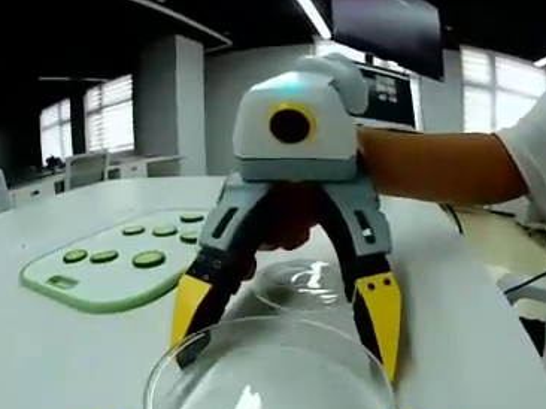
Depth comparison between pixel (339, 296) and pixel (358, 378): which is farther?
Pixel (339, 296) lies farther out.
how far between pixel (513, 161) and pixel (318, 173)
They're about 26 cm apart.
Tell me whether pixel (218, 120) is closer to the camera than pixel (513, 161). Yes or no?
No.
